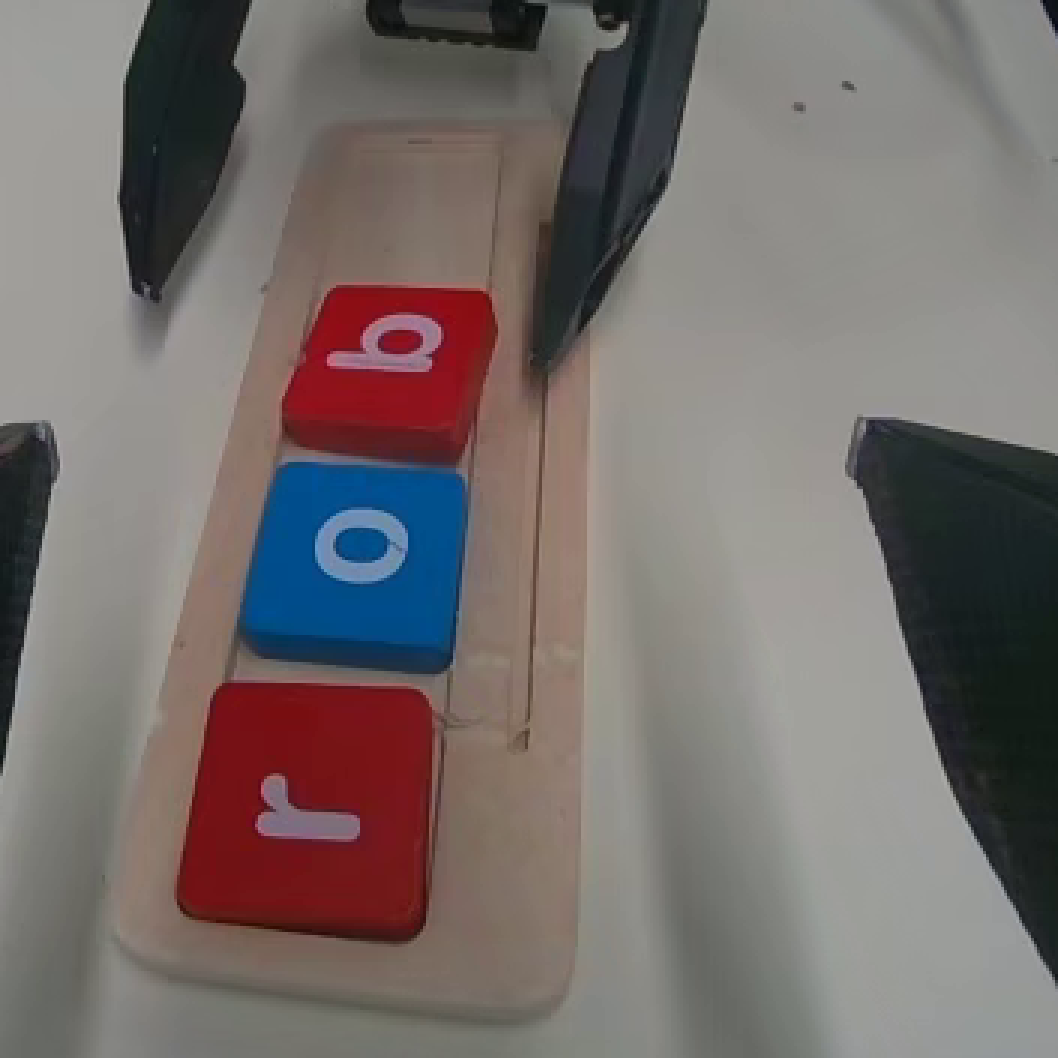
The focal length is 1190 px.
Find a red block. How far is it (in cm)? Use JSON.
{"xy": [391, 376], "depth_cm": 19.8}
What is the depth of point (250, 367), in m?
0.22
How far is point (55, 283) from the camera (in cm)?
24.1
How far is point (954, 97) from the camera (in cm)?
25.2
